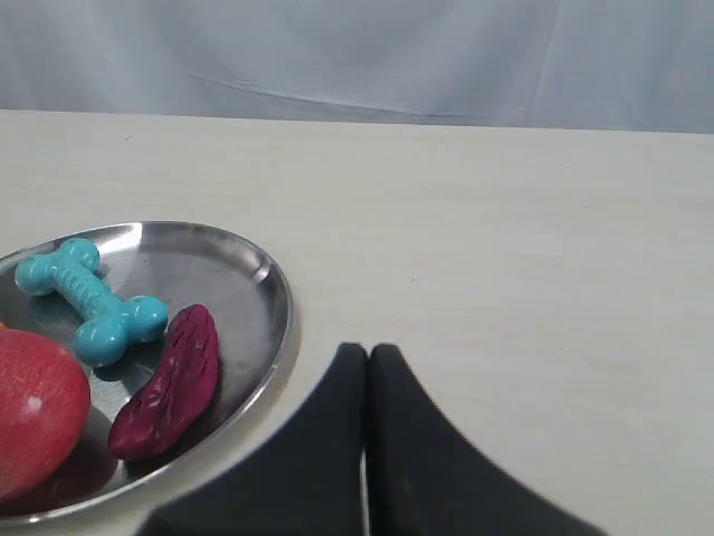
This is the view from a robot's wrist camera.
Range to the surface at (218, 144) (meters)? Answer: The range from the camera to the surface at (218, 144) is 0.647 m.
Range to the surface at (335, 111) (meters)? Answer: The range from the camera to the surface at (335, 111) is 1.099 m.
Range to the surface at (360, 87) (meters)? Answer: The range from the camera to the surface at (360, 87) is 1.062 m.
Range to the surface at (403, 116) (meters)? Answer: The range from the camera to the surface at (403, 116) is 1.084 m.
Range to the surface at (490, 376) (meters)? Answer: The range from the camera to the surface at (490, 376) is 0.345 m.
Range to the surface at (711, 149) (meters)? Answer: The range from the camera to the surface at (711, 149) is 0.603 m.
